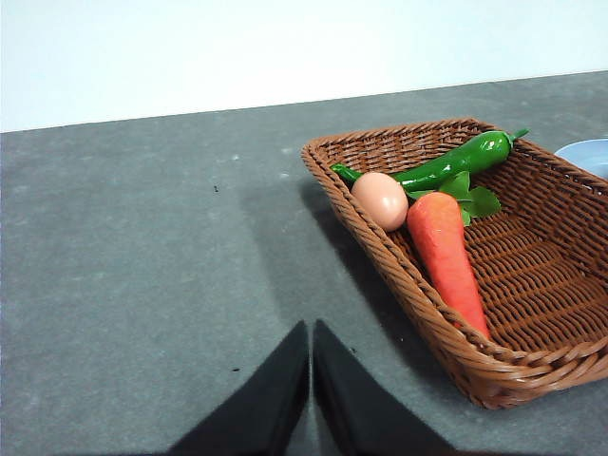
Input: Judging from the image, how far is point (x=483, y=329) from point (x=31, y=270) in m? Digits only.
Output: 0.349
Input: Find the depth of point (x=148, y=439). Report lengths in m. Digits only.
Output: 0.230
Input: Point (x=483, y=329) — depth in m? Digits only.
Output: 0.250
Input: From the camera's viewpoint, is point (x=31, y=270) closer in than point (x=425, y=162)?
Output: Yes.
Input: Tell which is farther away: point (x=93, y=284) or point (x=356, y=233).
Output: point (x=93, y=284)
